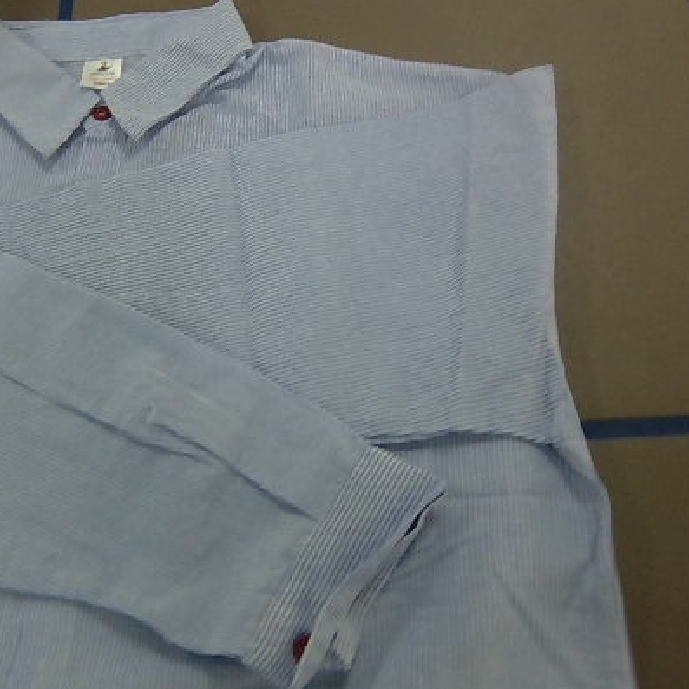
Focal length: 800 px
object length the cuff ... 0.112 metres
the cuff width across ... 0.040 metres
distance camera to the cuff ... 0.348 metres
